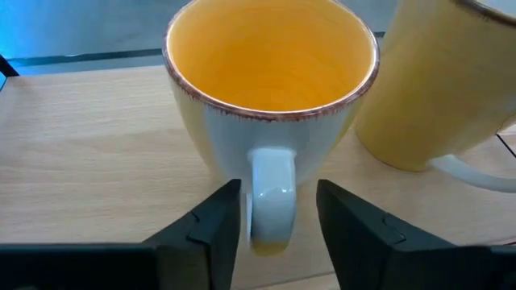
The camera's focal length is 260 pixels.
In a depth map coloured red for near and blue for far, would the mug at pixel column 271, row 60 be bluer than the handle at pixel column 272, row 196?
yes
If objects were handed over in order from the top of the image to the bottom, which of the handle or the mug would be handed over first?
the mug
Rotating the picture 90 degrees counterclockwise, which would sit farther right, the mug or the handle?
the handle
